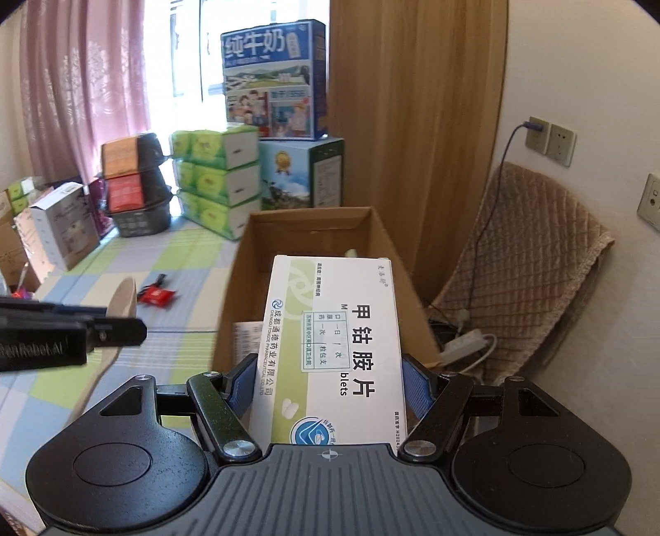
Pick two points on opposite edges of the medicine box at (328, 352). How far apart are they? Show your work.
Physical size ≈ 6.2 cm
Endpoints: (259, 352), (400, 354)
Size in pixels = sqrt((400 - 259)^2 + (354 - 352)^2) = 141 px
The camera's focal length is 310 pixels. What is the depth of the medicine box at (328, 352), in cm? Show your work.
Depth = focal length * physical size / size in pixels = 310 * 6.2 / 141 = 13.6 cm
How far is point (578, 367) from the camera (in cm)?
51.0
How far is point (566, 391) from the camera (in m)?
0.54
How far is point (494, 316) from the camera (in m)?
0.72
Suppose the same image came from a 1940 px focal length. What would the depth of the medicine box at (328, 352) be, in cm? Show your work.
Depth = focal length * physical size / size in pixels = 1940 * 6.2 / 141 = 85.3 cm
